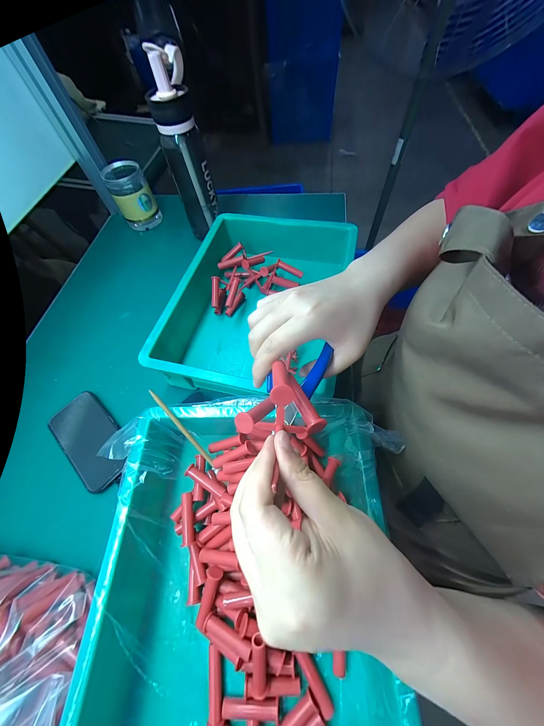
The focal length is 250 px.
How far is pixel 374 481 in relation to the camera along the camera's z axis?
0.25m

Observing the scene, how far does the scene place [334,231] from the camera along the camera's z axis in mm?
442

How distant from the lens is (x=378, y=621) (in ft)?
0.38

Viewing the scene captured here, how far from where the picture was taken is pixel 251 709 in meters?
0.22

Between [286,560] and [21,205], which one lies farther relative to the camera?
[21,205]

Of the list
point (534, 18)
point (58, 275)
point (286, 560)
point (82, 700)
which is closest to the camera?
point (286, 560)

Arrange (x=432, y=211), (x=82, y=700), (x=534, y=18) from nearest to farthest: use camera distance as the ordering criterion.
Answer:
(x=82, y=700)
(x=432, y=211)
(x=534, y=18)

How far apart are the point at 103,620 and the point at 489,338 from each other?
35.4cm

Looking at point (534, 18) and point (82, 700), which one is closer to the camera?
point (82, 700)

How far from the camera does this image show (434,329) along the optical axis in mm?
149

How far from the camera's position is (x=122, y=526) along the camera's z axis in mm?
241

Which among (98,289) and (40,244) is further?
(40,244)

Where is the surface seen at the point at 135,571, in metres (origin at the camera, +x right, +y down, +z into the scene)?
(-0.135, 0.206, 0.244)

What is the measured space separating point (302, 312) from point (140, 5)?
2.130 ft

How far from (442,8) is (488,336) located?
3.392ft

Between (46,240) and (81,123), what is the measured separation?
1.33m

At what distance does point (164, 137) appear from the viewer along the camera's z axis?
1.301 ft

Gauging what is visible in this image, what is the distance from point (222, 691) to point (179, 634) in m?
0.06

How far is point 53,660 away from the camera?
0.733 ft

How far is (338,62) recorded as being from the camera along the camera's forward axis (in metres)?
1.80

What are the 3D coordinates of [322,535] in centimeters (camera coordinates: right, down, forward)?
(2.7, 9.1, 13.0)

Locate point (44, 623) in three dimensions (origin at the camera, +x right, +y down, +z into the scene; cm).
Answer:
(-22.4, 25.5, 24.2)

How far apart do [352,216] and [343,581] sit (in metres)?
1.85
